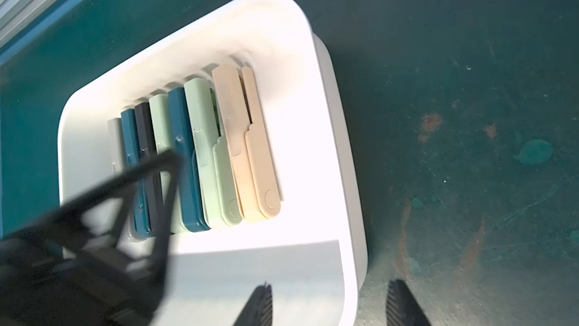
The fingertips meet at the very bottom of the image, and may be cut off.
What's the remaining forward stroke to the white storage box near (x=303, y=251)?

14.1cm

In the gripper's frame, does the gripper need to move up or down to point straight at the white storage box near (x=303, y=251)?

down

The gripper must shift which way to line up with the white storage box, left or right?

left

